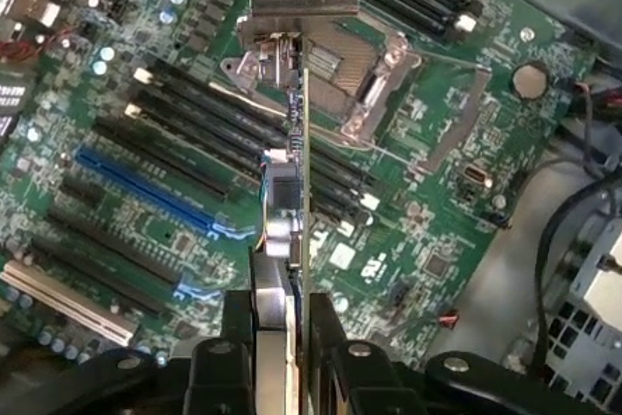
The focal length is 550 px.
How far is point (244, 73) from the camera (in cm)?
32.0
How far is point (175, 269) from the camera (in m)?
0.33
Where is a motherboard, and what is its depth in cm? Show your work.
Location: (114, 225)
Edge pixels: (47, 46), (480, 258)
Size in the image = √((480 − 47)² + (258 − 46)²) = 482 px
Physical size ≈ 28.7 cm
Depth = focal length × physical size / size in the image = 550 × 28.7 / 482 = 32.7 cm
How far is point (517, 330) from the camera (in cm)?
34.0
